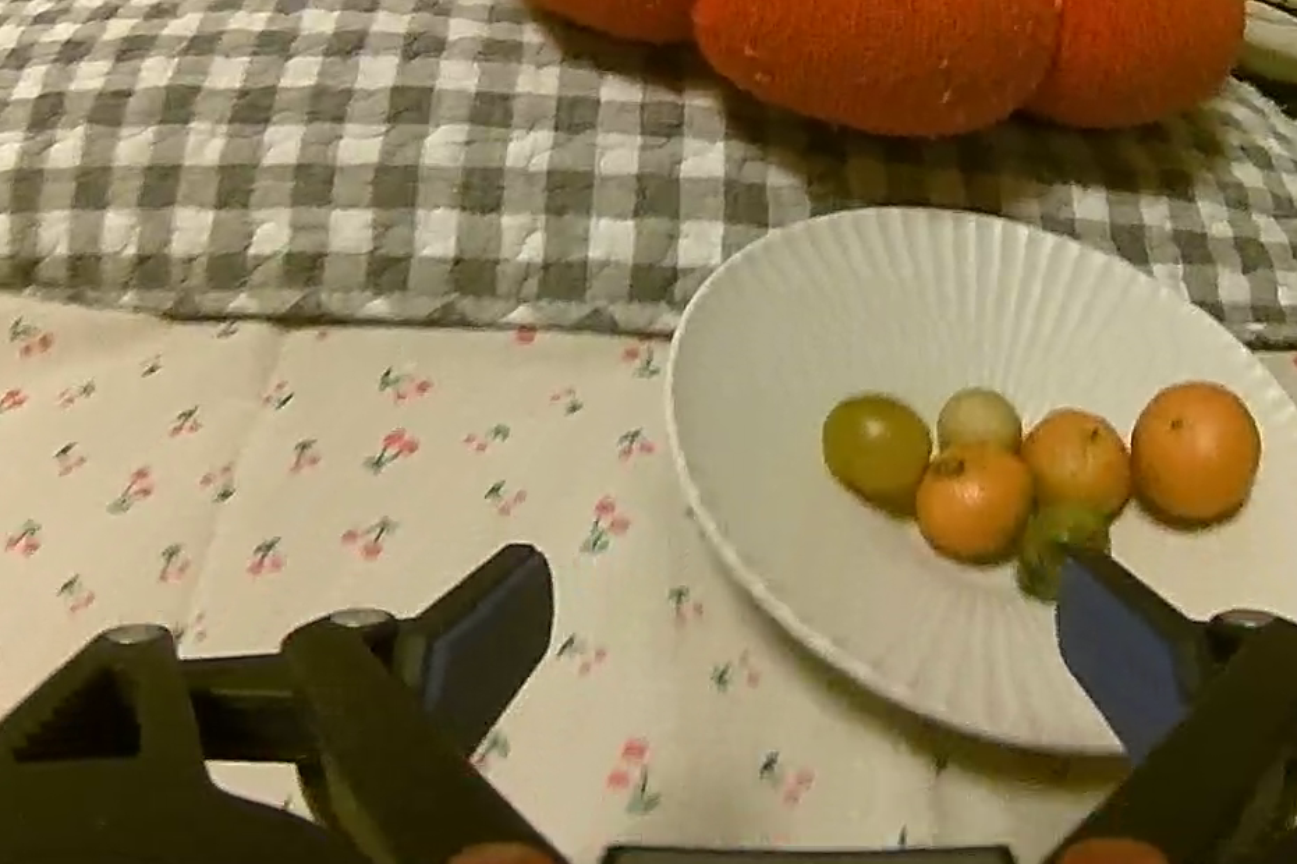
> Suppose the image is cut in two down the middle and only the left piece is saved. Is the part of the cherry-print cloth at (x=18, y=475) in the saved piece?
Yes.
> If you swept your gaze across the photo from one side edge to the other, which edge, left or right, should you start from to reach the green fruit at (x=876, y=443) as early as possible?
Right.
